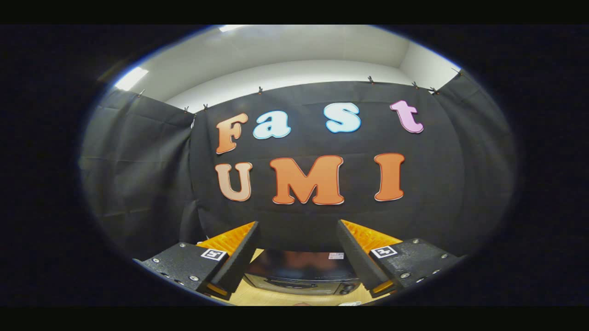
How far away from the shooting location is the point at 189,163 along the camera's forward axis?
1055 millimetres

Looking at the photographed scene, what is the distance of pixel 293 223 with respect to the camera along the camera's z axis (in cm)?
79.7

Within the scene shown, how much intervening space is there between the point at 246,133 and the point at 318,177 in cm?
55.3

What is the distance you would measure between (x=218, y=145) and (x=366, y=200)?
103.6cm

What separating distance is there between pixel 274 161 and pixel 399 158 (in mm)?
696

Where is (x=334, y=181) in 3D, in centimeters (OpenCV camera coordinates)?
(18.5, 5.7, 75.2)

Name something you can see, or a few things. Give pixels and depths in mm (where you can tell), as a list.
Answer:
- toaster oven (301, 275)
- black cloth wall (322, 220): 757 mm
- wooden table (257, 299)

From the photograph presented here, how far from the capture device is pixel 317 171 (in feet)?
2.545

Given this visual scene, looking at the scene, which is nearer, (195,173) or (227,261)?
(227,261)

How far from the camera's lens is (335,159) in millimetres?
756

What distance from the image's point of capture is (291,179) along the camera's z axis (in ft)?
2.650

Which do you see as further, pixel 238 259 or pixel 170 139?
pixel 170 139

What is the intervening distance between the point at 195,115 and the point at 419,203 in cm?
188.6

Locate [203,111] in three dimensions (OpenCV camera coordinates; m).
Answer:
(-0.850, -0.614, 1.053)

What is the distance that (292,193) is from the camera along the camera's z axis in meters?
0.804

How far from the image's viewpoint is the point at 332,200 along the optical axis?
0.747 meters

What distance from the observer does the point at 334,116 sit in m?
0.779
